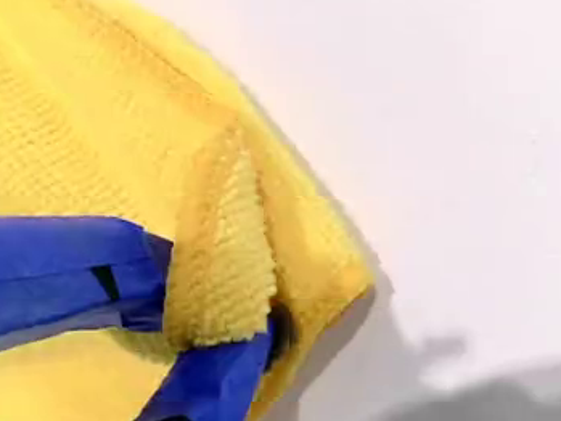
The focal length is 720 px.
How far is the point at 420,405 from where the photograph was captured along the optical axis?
15.2cm

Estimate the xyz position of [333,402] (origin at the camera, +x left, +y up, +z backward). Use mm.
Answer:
(-12, -44, -162)

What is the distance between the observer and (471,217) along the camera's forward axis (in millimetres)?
142

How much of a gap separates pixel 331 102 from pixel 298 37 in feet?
0.048

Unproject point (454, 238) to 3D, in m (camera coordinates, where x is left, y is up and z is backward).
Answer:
(-0.035, -0.006, -0.145)

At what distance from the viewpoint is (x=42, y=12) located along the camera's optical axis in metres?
0.171

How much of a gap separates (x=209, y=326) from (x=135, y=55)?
0.220 feet

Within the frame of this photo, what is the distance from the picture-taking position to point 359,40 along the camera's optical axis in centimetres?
14.2

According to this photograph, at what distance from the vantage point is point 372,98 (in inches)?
5.69

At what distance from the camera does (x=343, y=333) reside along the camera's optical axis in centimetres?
15.9

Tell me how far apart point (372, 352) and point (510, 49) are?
0.227ft

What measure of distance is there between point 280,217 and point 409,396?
4.8 centimetres

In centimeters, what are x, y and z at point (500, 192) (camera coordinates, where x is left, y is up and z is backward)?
(-4.2, 0.4, -13.8)

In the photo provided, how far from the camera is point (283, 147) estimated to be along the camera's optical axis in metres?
0.152

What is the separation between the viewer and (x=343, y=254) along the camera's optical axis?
14.7 centimetres

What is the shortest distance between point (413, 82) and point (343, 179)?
25 mm

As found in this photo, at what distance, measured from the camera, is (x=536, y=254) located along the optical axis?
138mm

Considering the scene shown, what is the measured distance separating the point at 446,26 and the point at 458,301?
0.054 m
